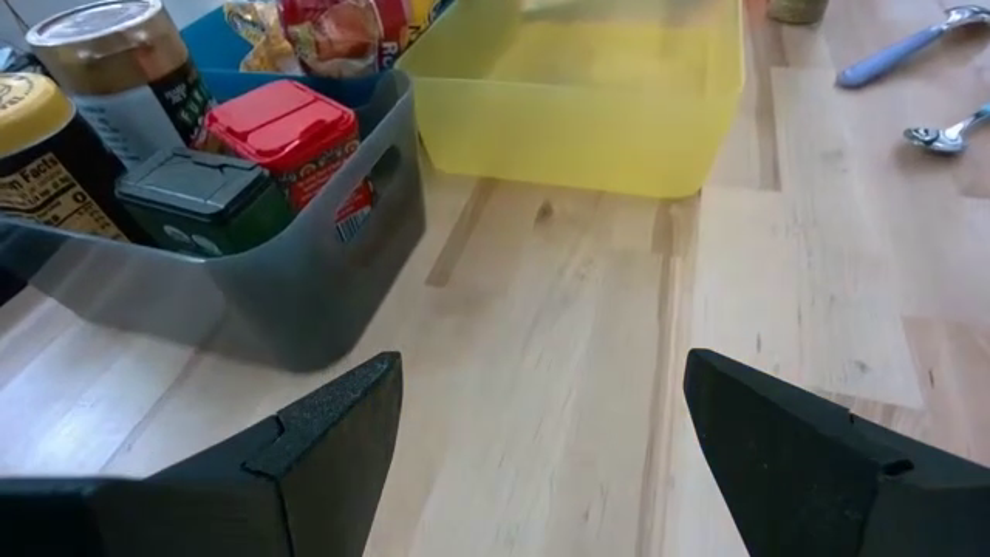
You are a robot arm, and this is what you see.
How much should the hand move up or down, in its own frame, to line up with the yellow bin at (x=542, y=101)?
up by 5.6 cm
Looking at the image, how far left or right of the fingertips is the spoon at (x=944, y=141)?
right by 24.6 cm
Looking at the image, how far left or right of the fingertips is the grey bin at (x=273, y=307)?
left by 9.7 cm
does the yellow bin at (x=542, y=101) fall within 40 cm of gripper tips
yes
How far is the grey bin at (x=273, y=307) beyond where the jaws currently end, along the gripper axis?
7.9 cm
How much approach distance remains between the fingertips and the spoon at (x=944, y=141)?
20.2 cm
